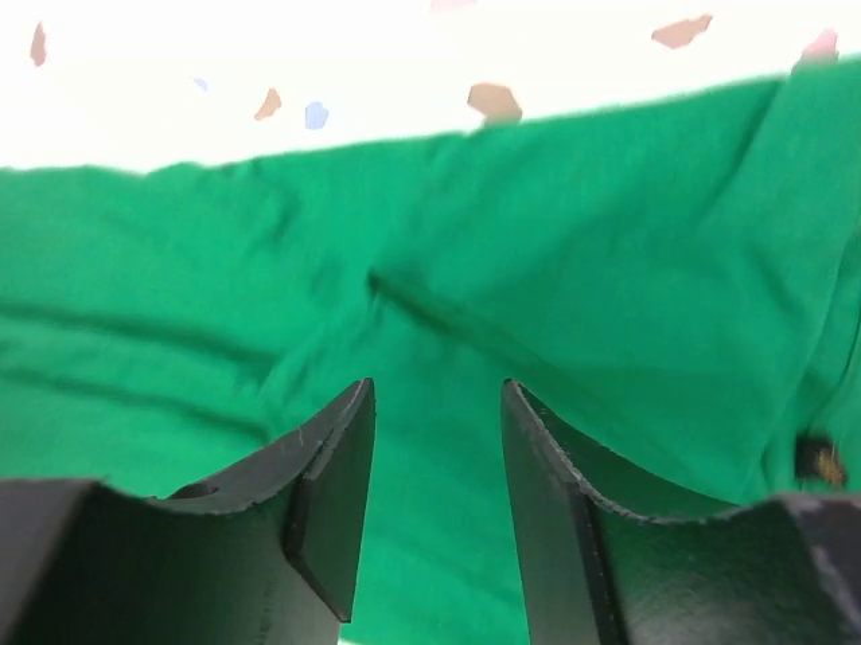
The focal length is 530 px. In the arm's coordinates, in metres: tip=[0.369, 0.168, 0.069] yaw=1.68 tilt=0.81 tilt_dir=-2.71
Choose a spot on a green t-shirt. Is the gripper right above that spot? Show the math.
Green t-shirt: pixel (650, 262)
Where the gripper would land: (479, 364)
Offset right in the picture ≈ 0.056 m
Offset up in the picture ≈ 0.037 m
Picture right, in the arm's axes = (cos(yaw), sin(yaw)) = (cos(1.68), sin(1.68)) = (-0.109, 0.994)
Picture up, in the arm's axes = (-sin(yaw), cos(yaw)) = (-0.994, -0.109)
Move = offset right × picture right + offset up × picture up = 0.056 × (-0.109, 0.994) + 0.037 × (-0.994, -0.109) = (-0.043, 0.052) m
Goal = tip + move = (0.369, 0.168) + (-0.043, 0.052) = (0.326, 0.220) m
Distance to move = √((-0.043)² + 0.052²) = 0.067 m
Lined up (within 0.02 m)? 0.067 ≥ 0.02, so no
